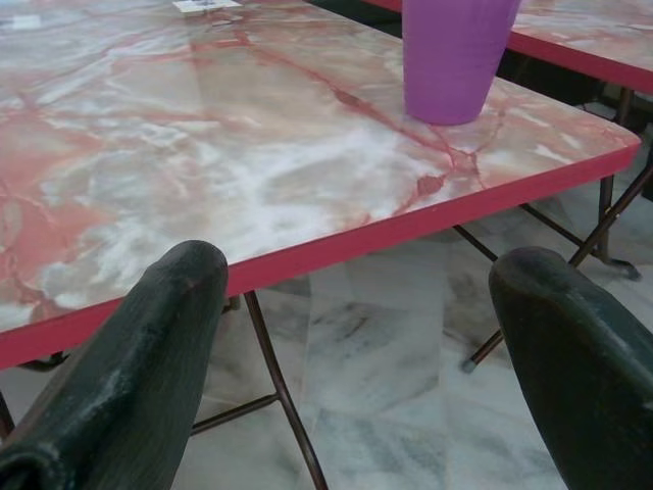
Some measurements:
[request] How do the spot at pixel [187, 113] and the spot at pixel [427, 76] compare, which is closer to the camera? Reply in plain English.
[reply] It looks like the spot at pixel [427, 76] is nearer.
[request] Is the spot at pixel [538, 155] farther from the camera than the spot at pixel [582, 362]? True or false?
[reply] True.
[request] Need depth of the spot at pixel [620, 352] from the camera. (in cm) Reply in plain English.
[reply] 6.2cm, roughly.
